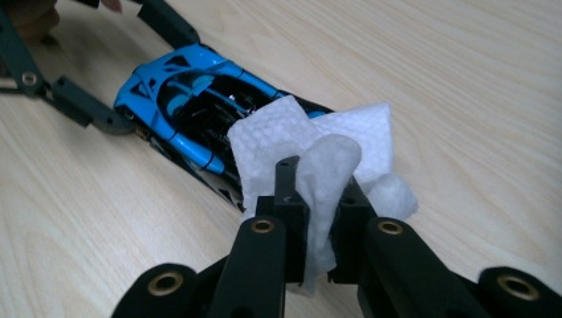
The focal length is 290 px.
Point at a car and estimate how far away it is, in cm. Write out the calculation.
Position in the image: (188, 93)
Edges: (174, 162), (232, 62)
Apparent span = √((232 - 174)² + (162 - 62)²) = 116 px
Real span ≈ 6.7 cm
Distance = focal length · real span / apparent span = 290 · 6.7 / 116 = 16.8 cm
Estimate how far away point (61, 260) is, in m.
0.14
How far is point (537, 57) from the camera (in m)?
0.20
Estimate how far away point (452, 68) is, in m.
0.20
